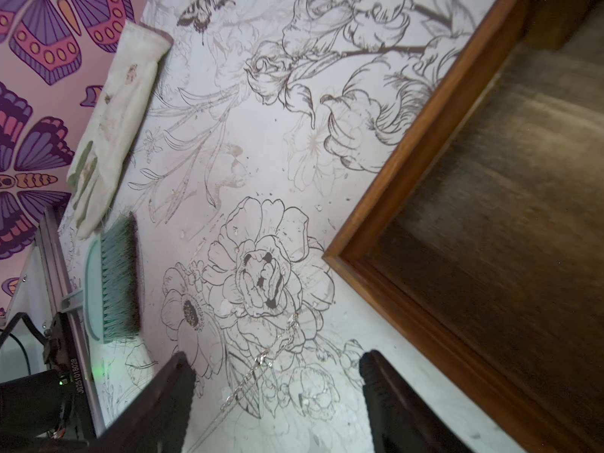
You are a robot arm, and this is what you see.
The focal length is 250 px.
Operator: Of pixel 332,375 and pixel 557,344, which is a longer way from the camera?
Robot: Pixel 332,375.
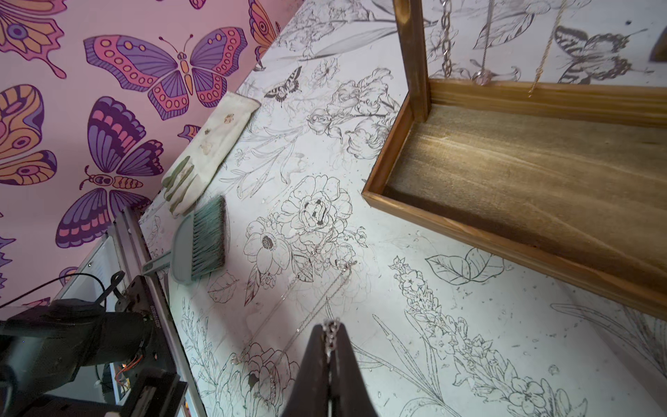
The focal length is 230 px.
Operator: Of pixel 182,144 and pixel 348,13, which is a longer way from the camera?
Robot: Pixel 182,144.
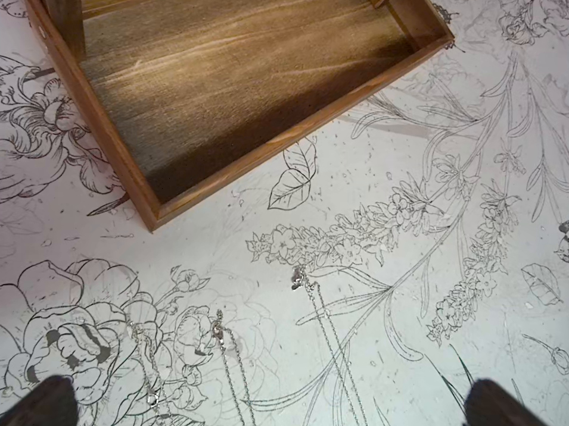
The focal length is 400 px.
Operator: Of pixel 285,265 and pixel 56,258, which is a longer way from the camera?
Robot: Pixel 285,265.
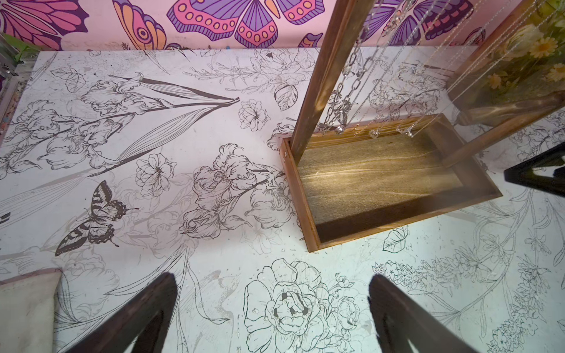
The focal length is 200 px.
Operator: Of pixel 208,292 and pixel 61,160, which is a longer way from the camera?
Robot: Pixel 61,160.
